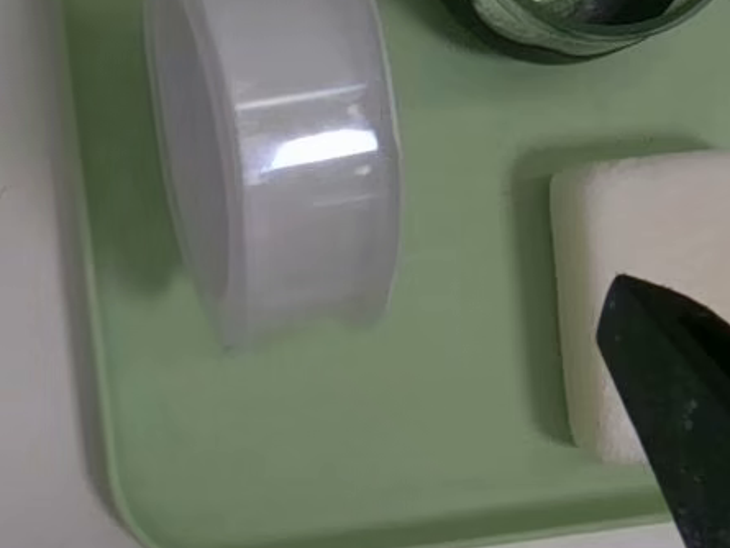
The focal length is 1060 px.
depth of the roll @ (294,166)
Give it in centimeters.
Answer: 21.3 cm
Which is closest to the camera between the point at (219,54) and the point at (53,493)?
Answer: the point at (219,54)
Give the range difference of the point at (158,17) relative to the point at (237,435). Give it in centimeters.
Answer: -4.4 cm
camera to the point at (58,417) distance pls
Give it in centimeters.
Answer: 29.9 cm
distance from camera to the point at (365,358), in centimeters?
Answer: 32.1 cm
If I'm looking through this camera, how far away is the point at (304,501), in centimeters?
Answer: 31.6 cm
